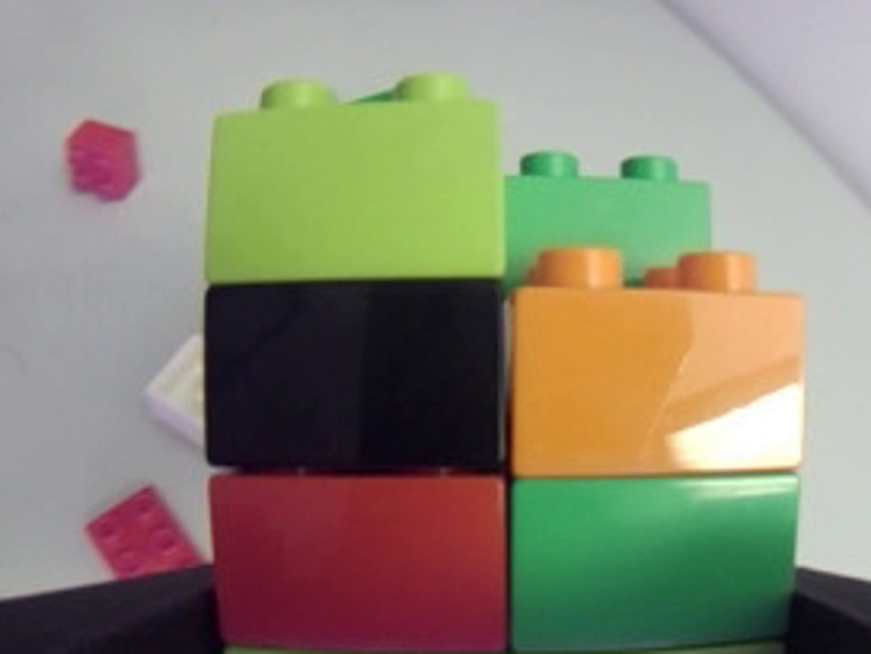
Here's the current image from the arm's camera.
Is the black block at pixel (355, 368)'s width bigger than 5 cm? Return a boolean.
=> False
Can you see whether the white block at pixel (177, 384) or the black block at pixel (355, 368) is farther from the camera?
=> The white block is deeper.
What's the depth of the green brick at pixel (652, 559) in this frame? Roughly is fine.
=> 8 cm, roughly.
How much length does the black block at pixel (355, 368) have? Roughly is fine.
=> I'd guess 3 cm.
